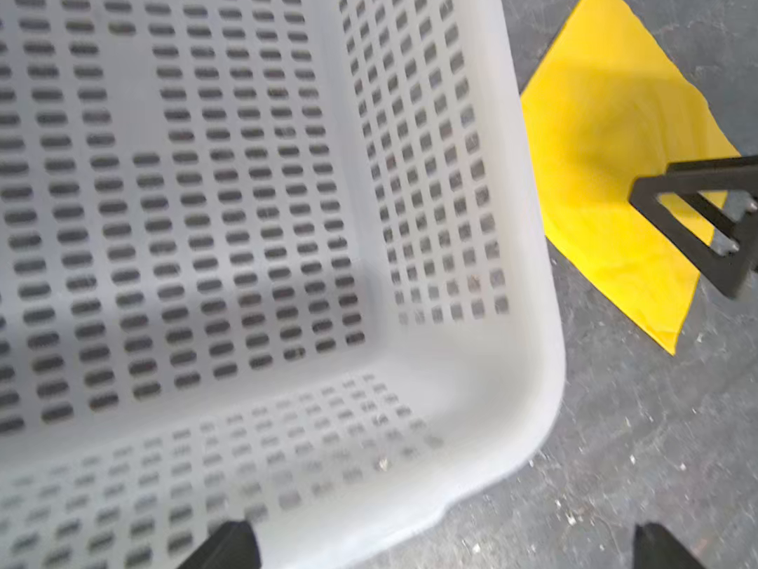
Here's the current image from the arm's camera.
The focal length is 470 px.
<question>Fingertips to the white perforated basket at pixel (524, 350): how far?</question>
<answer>10.0 centimeters</answer>
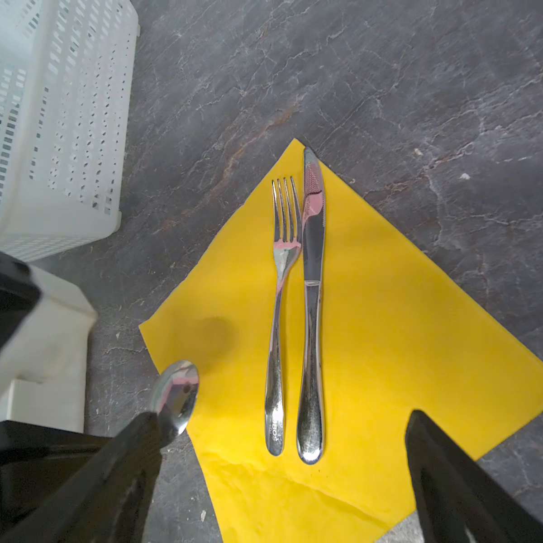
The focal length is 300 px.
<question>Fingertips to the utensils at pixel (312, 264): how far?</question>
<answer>11.7 centimeters</answer>
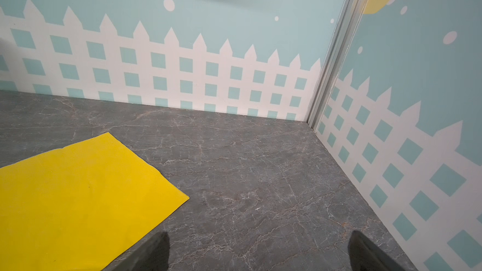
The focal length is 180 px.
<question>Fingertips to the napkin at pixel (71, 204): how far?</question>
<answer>24.5 centimeters</answer>
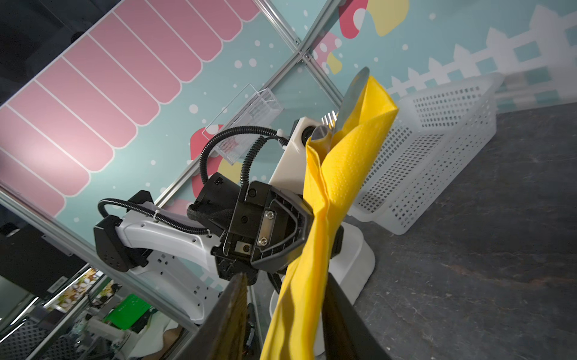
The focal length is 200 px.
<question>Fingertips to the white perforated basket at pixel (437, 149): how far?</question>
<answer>36.7 centimeters</answer>
